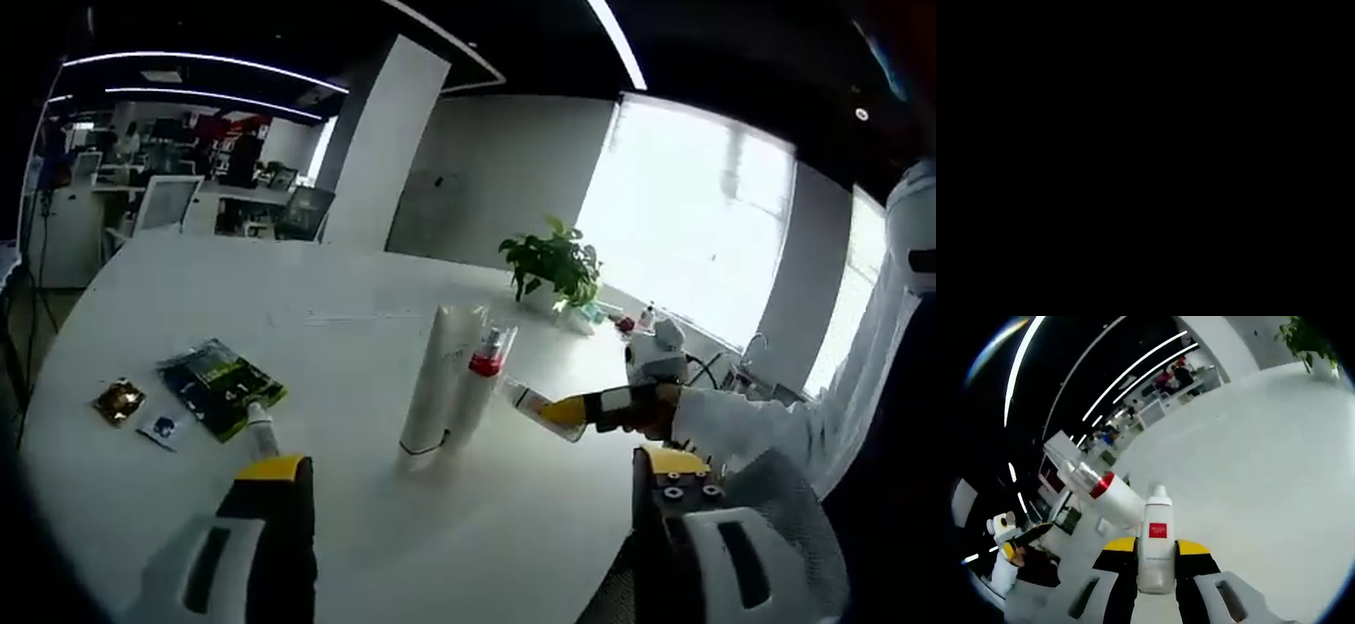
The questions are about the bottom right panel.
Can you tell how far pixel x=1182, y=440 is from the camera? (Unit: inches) 17.0 inches
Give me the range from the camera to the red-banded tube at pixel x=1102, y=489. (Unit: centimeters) 16.4 centimeters
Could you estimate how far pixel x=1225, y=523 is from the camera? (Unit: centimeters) 15.5 centimeters
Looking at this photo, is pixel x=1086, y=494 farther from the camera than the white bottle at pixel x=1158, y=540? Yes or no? Yes
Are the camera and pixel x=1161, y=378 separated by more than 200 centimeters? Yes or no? Yes
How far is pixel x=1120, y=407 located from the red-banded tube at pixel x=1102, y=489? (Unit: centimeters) 439.5 centimeters
